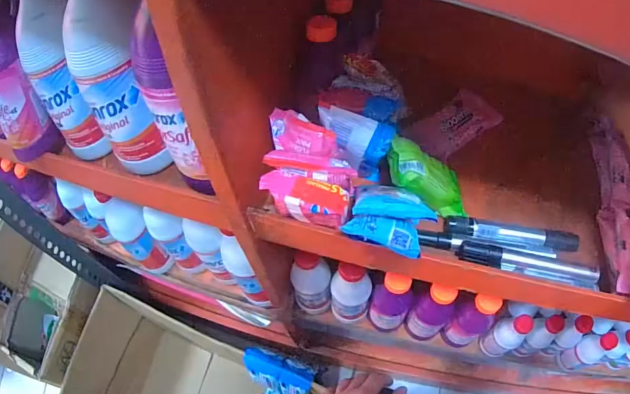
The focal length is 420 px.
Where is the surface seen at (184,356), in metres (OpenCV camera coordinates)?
(-0.329, 0.357, 0.899)

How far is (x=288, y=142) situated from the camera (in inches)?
12.90

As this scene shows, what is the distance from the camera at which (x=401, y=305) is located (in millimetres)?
508

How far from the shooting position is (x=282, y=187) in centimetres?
29.3

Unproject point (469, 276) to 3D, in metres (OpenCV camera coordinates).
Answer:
(0.128, 0.067, 0.327)

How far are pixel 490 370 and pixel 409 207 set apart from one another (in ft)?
2.19

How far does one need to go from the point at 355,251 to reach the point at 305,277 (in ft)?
0.57

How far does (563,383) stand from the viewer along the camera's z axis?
0.73 metres

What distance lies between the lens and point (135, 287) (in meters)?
0.77

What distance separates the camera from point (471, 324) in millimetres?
489

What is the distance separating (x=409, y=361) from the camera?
796 mm

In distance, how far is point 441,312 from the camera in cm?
48.7

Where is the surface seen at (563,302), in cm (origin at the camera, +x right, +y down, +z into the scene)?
(21.5, 9.4, 30.9)

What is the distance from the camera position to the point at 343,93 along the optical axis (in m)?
0.33
